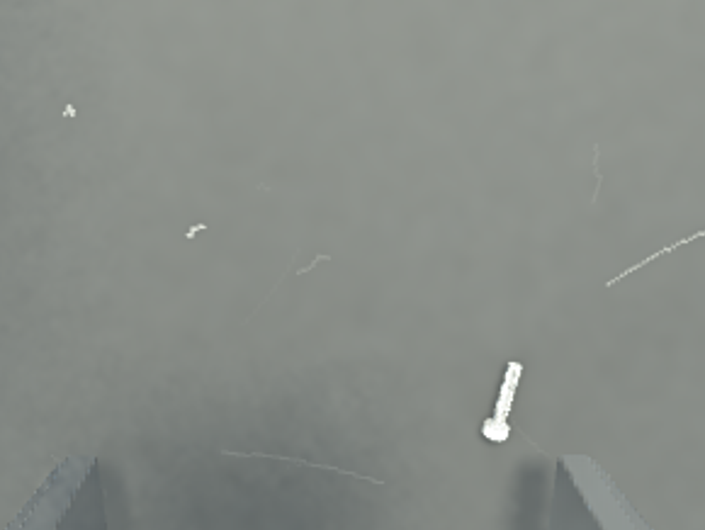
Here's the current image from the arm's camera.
1. Find the distance between the bolt at pixel <502, 407> and the surface at <701, 54>. I need it in cm. Reply in plain English.
The 3D distance between the bolt at pixel <502, 407> and the surface at <701, 54> comes to 8.2 cm.
2. Tell me how far into the scene the bolt at pixel <502, 407> sits, measured from the camera. I need it in cm. Reply in plain English.
The bolt at pixel <502, 407> lies at roughly 15.2 cm from the camera.
3. What's the z-distance of the surface at <207, 348> from the camera? I need it in cm. Reply in plain English.
The camera sees the surface at <207, 348> at a depth of 14.9 cm.
